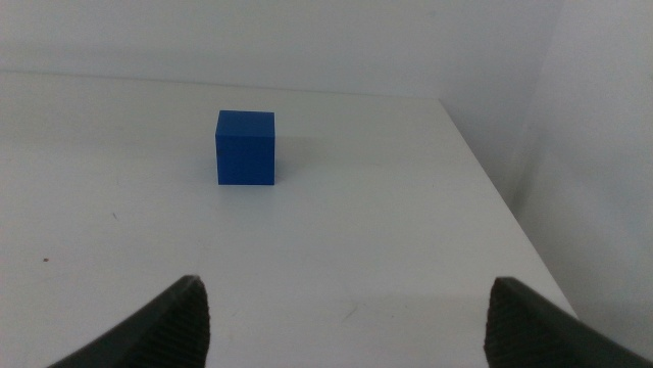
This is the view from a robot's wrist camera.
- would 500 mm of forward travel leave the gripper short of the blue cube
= nope
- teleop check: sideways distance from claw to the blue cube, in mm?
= left by 80
